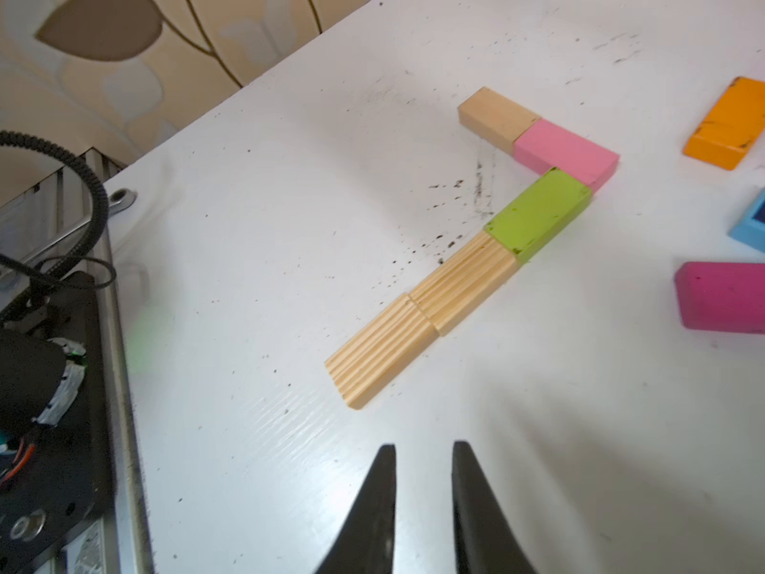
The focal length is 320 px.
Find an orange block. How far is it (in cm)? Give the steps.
Pixel: (726, 134)
Edge pixels: (715, 104), (758, 136)
Size in the image = sqrt((758 - 715)^2 + (136 - 104)^2) = 54 px
Real size ≈ 3.0 cm
Distance from the camera = focal length * real size / size in the image = 320 * 3.0 / 54 = 17.8 cm
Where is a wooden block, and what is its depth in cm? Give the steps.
Pixel: (452, 292)
Edge pixels: (426, 315), (503, 245)
Size in the image = sqrt((503 - 426)^2 + (315 - 245)^2) = 104 px
Real size ≈ 6.0 cm
Distance from the camera = focal length * real size / size in the image = 320 * 6.0 / 104 = 18.5 cm
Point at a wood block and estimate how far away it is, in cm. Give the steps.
Pixel: (398, 336)
Edge pixels: (338, 389), (423, 313)
Size in the image = sqrt((423 - 338)^2 + (389 - 313)^2) = 114 px
Real size ≈ 6.1 cm
Distance from the camera = focal length * real size / size in the image = 320 * 6.1 / 114 = 17.1 cm
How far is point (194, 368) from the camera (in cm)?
21.7
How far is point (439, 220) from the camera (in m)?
0.225
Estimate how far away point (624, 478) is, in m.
0.139
